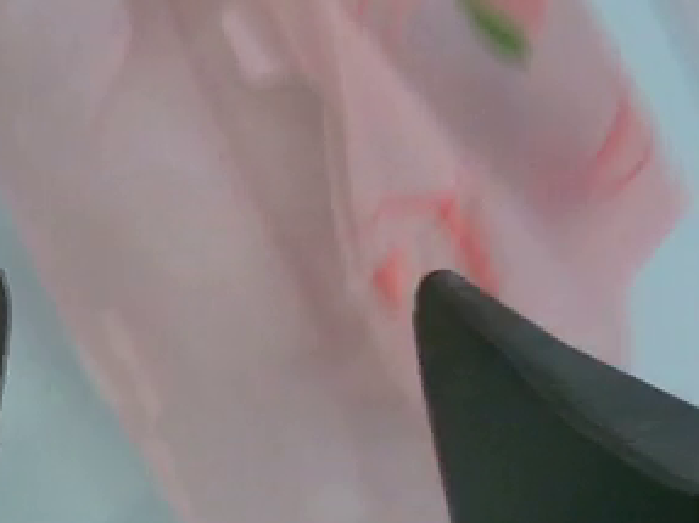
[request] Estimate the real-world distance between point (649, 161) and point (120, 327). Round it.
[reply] The Euclidean distance from point (649, 161) to point (120, 327) measures 29cm.
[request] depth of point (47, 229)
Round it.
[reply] From where the picture was taken, point (47, 229) is about 38cm away.
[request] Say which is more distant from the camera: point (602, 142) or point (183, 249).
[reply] In this photo, of point (602, 142) and point (183, 249), the more distant one is point (602, 142).
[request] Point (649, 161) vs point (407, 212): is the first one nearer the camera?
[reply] no
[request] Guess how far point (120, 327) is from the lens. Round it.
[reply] The camera is separated from point (120, 327) by 39cm.
